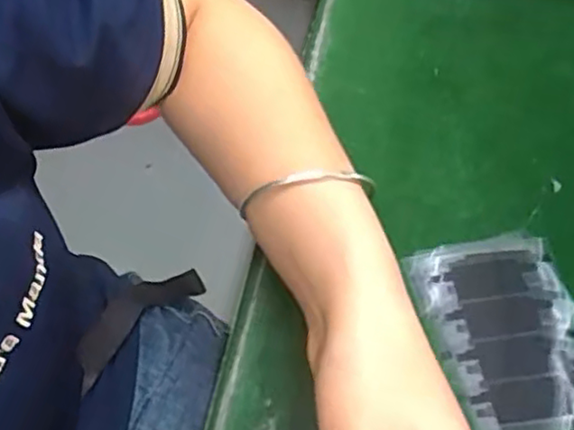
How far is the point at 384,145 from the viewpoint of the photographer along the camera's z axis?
0.396 m

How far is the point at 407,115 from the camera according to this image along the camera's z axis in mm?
406

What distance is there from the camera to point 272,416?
326 mm

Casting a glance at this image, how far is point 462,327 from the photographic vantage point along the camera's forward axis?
356 mm

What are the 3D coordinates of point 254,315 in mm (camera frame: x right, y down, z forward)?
(-18, 52, 348)

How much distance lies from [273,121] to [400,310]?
11.7cm

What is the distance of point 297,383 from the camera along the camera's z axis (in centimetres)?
33.5

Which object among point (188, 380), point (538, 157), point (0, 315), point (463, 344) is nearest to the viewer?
point (0, 315)

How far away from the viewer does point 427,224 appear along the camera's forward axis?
15.04 inches

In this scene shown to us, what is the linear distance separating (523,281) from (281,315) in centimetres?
13.2

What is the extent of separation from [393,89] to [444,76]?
0.037m

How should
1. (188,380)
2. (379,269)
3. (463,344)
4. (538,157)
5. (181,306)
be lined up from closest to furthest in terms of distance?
(379,269)
(463,344)
(538,157)
(188,380)
(181,306)

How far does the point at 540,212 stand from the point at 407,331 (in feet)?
0.534

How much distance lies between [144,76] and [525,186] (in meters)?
0.226

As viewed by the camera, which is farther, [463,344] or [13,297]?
[463,344]

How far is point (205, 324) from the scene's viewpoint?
0.529m

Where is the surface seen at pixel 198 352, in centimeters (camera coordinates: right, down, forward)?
(-6.7, 10.2, 49.1)

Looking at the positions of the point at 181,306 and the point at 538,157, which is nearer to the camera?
the point at 538,157

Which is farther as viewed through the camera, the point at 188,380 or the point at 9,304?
the point at 188,380

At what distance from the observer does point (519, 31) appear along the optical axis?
449 mm

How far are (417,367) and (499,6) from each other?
297 millimetres

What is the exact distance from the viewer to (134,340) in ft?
1.629

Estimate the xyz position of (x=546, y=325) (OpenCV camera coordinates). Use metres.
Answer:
(0.132, 0.057, 0.360)
